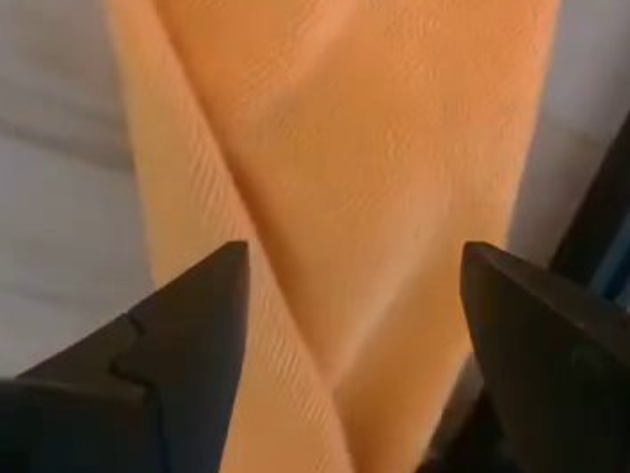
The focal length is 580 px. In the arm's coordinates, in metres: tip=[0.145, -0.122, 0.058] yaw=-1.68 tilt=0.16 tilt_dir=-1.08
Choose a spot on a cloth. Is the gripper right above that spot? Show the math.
Cloth: at (335, 72)
Going straight down, the gripper lands at: (309, 170)
Error right in the image ≈ 0.008 m
Error up in the image ≈ 0.028 m
Image right, in the arm's axes = (cos(yaw), sin(yaw)) = (cos(-1.68), sin(-1.68)) = (-0.109, -0.994)
Image up, in the arm's axes = (-sin(yaw), cos(yaw)) = (0.994, -0.109)
Move = error right × image right + error up × image up = 0.008 × (-0.109, -0.994) + 0.028 × (0.994, -0.109) = (0.027, -0.011) m
New position = tip + move = (0.145, -0.122) + (0.027, -0.011) = (0.172, -0.133) m
Distance to move = √(0.027² + (-0.011)²) = 0.029 m
Lined up (within 0.02 m)? 0.029 ≥ 0.02, so no
